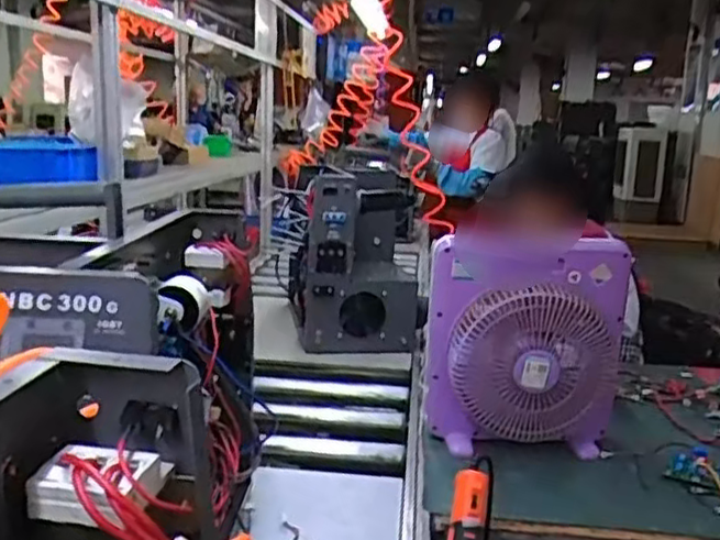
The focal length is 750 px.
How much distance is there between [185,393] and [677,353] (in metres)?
2.428

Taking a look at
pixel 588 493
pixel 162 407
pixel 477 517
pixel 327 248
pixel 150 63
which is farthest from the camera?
pixel 150 63

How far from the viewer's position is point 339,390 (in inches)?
62.48

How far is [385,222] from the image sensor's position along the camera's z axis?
1775 mm

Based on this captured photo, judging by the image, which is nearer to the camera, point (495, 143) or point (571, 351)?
point (571, 351)

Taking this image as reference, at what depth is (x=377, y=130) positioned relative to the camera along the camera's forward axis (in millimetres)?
2818

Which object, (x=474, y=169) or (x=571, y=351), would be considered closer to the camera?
(x=571, y=351)

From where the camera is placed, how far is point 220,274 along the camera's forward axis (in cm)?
99.9

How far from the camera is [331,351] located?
1.697 meters

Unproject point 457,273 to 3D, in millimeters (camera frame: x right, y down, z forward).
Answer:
(152, 5, 1168)

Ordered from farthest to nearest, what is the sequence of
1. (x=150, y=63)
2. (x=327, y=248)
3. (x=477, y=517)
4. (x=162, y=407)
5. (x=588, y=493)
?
(x=150, y=63) > (x=327, y=248) > (x=588, y=493) > (x=477, y=517) > (x=162, y=407)

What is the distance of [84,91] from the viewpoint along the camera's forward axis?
1.659 m

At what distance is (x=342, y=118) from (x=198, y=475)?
7.836 feet

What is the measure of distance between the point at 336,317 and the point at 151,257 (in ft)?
2.626

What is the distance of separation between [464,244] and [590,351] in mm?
256

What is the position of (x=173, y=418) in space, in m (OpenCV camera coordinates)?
(-0.108, 0.086, 0.437)

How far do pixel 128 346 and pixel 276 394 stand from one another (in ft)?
2.989

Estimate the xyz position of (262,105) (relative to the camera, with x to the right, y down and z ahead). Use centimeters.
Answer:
(-34.9, -58.9, 269.2)

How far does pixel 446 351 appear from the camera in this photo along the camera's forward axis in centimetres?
120.0

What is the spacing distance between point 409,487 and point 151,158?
0.951m

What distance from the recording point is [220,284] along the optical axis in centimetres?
101.0

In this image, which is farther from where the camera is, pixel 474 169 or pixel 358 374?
pixel 474 169

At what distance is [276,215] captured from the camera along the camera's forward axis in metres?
2.445
